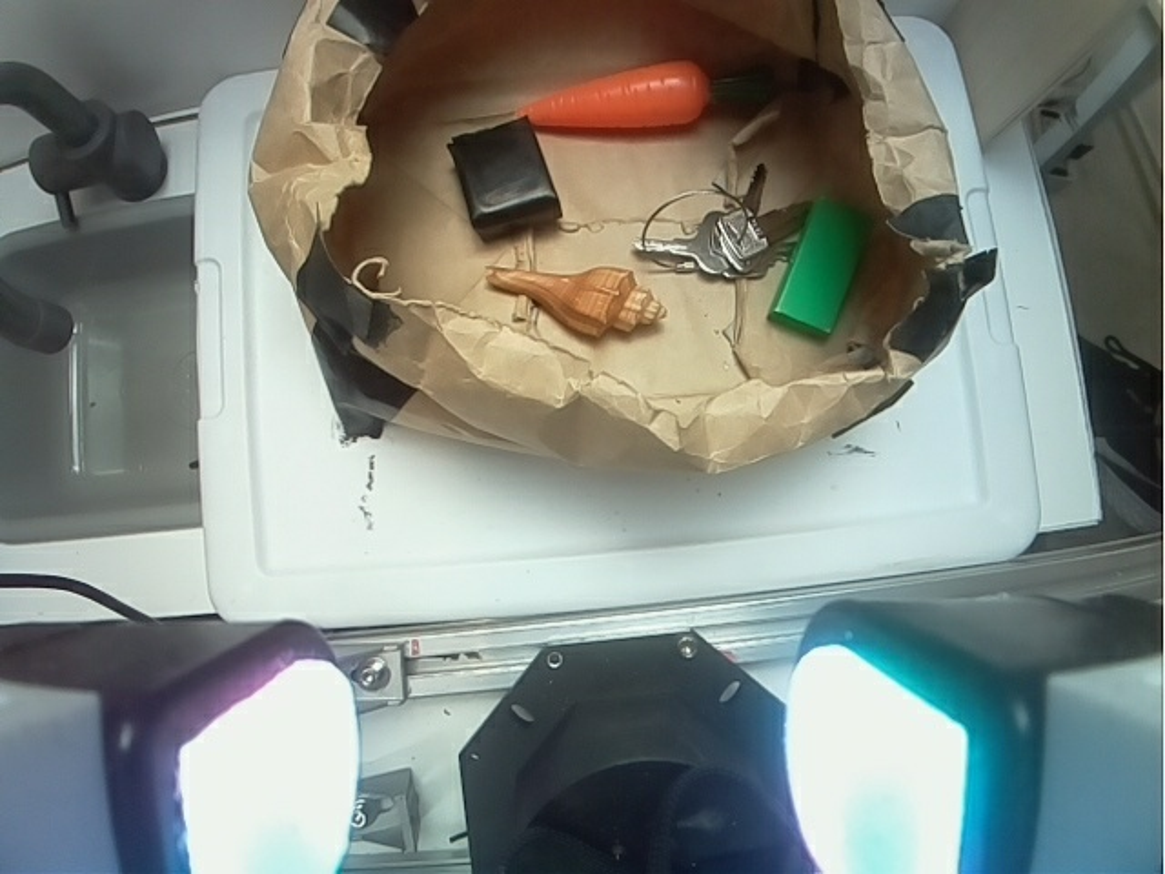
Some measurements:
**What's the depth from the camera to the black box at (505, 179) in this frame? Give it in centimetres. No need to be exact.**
28 centimetres

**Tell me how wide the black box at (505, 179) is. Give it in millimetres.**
41 millimetres

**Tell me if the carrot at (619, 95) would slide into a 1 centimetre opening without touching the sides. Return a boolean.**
False

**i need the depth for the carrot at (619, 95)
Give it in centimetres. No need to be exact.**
28 centimetres

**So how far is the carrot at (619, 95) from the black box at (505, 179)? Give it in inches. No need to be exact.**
3 inches

